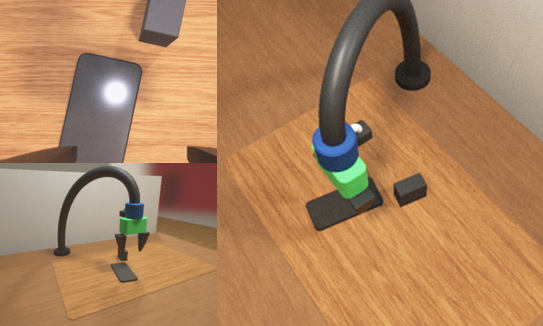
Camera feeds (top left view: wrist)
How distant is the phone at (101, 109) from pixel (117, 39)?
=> Roughly 0.084 m
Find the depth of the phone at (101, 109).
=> Roughly 0.221 m
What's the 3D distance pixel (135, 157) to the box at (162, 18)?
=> Roughly 0.155 m
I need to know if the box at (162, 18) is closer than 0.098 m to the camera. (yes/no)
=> No
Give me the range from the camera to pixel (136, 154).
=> Roughly 0.226 m
